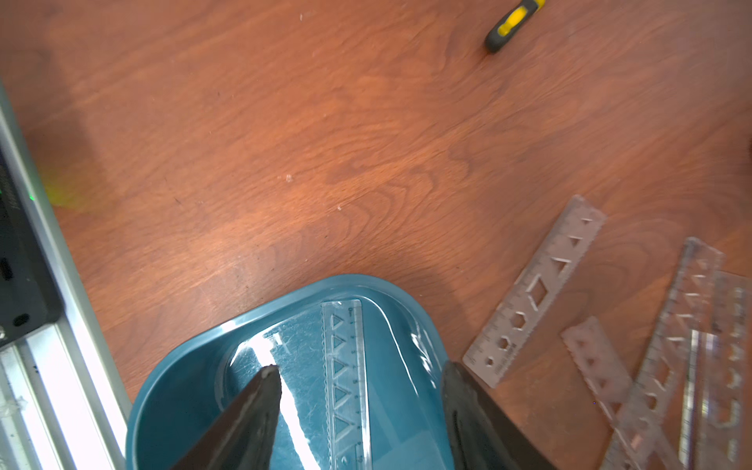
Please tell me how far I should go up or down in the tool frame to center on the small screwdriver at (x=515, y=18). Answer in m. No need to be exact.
It's 0.14 m up in the gripper's frame.
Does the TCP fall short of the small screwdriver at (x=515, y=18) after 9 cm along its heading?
yep
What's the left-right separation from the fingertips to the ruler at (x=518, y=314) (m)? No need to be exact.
I'd say 0.12 m to the right.
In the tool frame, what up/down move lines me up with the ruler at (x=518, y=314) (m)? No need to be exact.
The gripper should go 0.06 m down.
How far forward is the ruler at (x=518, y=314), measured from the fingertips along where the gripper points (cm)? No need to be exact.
Close to 10 cm.
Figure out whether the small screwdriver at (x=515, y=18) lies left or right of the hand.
Going by the photo, right.
